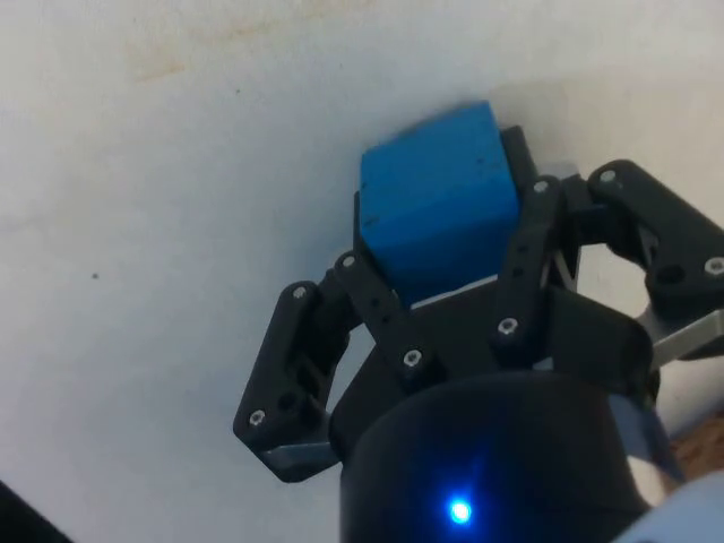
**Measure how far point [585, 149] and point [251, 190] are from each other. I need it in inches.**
5.3 in

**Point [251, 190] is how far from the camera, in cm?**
28.6 cm

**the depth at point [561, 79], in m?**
0.247 m

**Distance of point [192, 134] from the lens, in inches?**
10.7 in

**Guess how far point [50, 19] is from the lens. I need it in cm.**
24.4 cm

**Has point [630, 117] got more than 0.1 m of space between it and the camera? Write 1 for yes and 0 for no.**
1

